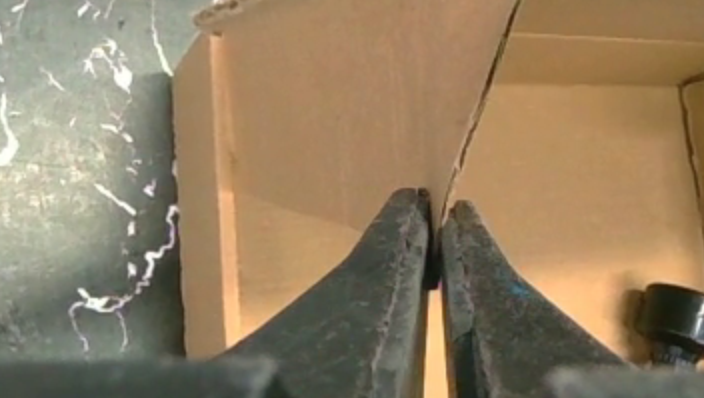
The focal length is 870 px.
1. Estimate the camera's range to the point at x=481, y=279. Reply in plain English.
Close to 0.10m.
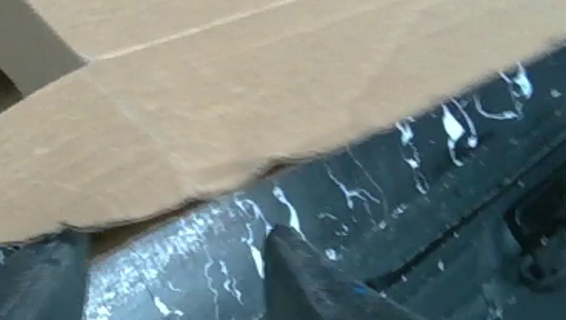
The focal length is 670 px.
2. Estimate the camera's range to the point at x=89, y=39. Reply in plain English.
Close to 0.17m.
